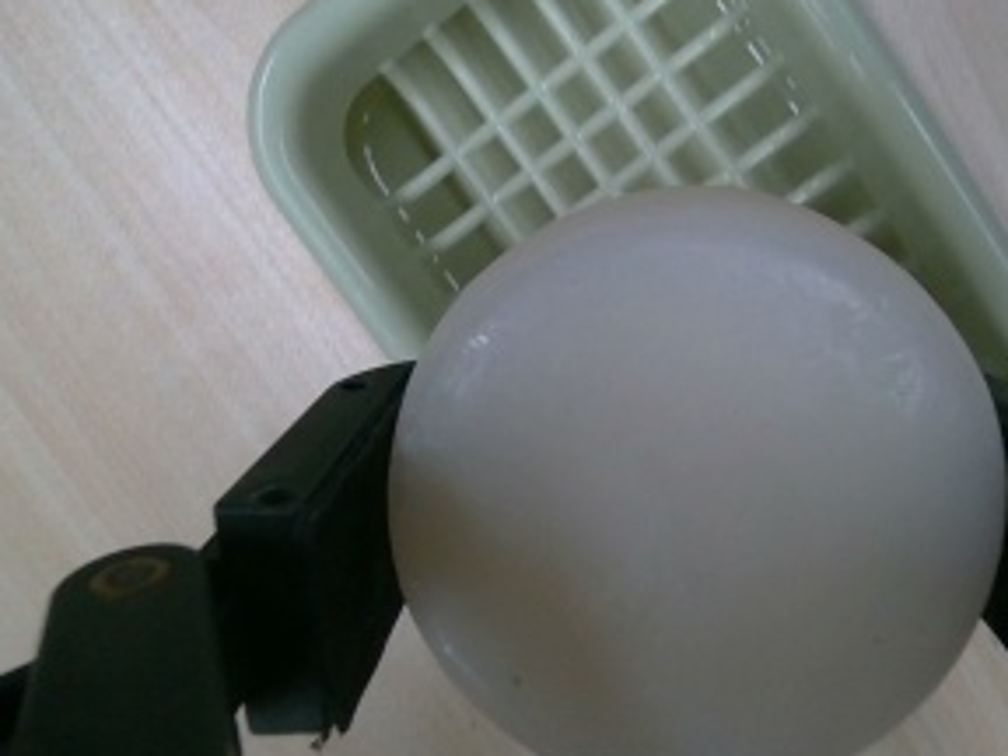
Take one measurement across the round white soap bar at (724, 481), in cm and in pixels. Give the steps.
Physical size ≈ 6.1 cm
Edge pixels: (393, 481), (1002, 481)
Size in pixels = 1002 - 393 = 609 px
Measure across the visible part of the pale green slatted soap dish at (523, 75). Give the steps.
Physical size ≈ 10.1 cm
Edge pixels: (255, 123), (960, 167)
Size in pixels = sqrt((960 - 255)^2 + (167 - 123)^2) = 706 px
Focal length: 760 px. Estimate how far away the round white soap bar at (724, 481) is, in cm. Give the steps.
Distance = focal length * physical size / size in pixels = 760 * 6.1 / 609 = 7.6 cm
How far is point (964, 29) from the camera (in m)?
0.132
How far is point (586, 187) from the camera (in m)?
0.136
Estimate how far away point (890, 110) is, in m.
0.106
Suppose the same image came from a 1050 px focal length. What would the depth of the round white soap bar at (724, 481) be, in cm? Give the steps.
Distance = focal length * physical size / size in pixels = 1050 * 6.1 / 609 = 10.5 cm
